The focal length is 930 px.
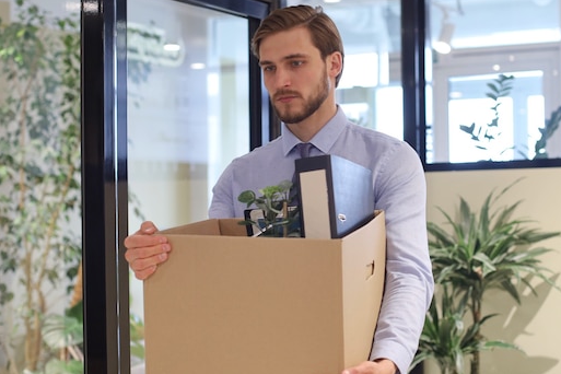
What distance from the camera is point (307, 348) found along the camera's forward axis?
4.38ft

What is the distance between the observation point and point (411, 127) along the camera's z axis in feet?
13.6

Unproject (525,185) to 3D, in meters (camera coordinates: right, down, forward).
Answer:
(1.04, -0.01, 3.92)

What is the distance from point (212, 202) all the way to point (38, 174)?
105 centimetres

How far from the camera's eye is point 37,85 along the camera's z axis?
282 centimetres

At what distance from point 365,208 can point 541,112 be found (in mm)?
2651

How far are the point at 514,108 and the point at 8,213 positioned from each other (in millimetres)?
2265

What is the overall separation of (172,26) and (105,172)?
64 cm

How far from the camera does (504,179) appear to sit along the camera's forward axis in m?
3.97

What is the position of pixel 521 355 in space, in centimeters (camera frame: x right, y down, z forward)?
(102, 71, 390)

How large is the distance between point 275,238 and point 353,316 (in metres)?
0.17

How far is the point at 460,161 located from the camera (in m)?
4.13

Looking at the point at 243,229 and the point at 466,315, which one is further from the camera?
the point at 466,315

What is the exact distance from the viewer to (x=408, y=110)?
4.17 meters

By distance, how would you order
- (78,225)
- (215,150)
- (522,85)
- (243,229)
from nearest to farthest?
(243,229), (78,225), (215,150), (522,85)

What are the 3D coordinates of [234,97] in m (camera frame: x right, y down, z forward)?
(-0.17, -0.33, 3.47)

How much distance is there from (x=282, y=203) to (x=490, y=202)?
2.71 meters

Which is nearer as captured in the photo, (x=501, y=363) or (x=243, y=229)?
(x=243, y=229)

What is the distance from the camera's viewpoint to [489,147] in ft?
13.4

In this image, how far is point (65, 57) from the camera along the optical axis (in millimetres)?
2850

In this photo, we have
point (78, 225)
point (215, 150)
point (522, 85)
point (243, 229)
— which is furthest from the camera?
point (522, 85)

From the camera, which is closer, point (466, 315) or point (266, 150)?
point (266, 150)

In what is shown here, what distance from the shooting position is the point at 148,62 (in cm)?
307
